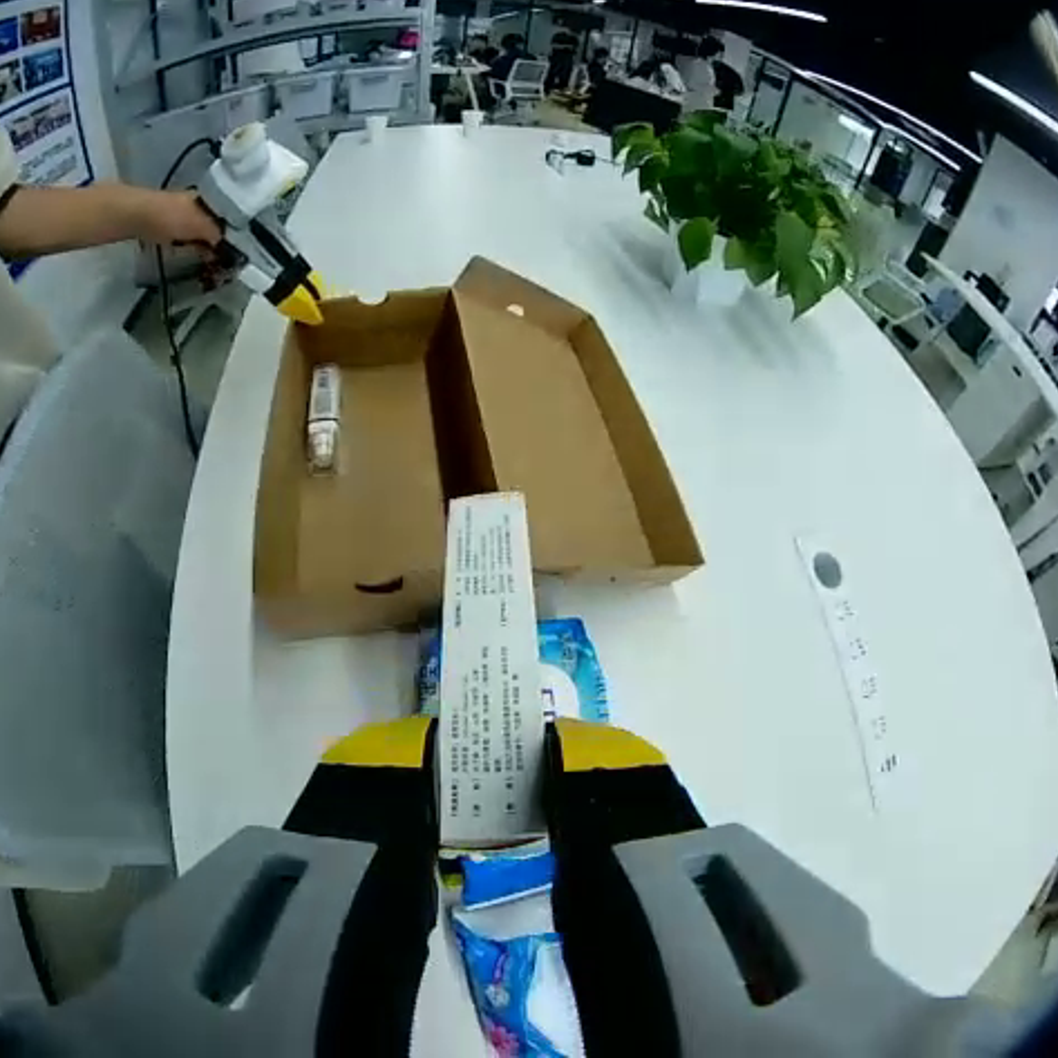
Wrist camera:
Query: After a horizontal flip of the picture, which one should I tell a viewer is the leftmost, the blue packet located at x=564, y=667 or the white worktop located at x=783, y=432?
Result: the white worktop
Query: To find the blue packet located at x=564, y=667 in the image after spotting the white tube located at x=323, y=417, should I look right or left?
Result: right
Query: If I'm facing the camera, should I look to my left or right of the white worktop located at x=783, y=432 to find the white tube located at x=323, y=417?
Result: right
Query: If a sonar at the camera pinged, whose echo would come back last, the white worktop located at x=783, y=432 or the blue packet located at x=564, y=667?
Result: the white worktop
